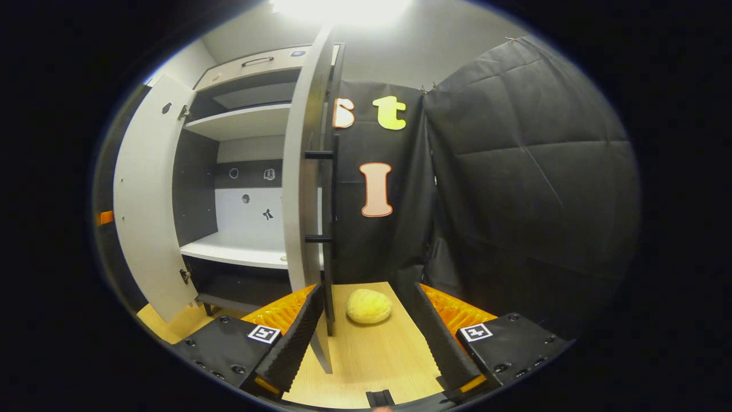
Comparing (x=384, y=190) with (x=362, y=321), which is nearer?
(x=362, y=321)

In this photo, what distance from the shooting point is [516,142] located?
0.411 meters

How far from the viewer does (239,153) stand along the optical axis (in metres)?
0.527

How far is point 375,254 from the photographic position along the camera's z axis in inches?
39.97

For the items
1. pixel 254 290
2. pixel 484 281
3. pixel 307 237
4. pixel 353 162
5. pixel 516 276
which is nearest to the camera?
pixel 307 237

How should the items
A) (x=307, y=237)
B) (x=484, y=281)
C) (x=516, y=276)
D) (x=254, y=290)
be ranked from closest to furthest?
(x=307, y=237) < (x=516, y=276) < (x=254, y=290) < (x=484, y=281)

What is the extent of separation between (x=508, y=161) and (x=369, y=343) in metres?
0.805

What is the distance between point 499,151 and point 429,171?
0.517m

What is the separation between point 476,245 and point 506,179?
0.337m

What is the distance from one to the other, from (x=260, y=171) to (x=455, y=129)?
85.4cm

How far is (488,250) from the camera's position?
1.923ft

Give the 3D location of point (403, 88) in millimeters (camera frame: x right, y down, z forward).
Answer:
(256, -965, 1007)

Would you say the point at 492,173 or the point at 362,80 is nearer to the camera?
the point at 492,173

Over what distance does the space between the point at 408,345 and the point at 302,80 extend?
2.322 ft

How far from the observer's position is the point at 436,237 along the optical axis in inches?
38.39

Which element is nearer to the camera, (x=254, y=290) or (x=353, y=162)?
(x=254, y=290)

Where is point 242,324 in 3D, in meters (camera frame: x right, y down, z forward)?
(-0.064, 0.066, 0.060)

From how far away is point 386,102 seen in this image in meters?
0.987

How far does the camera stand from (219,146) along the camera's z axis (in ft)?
1.641

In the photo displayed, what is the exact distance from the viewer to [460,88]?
24.78 inches

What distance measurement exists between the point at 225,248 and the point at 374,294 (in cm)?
55.0

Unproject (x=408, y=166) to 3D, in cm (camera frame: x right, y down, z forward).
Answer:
(24.1, -28.8, 103.4)

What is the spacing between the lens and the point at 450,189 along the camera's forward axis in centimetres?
83.3
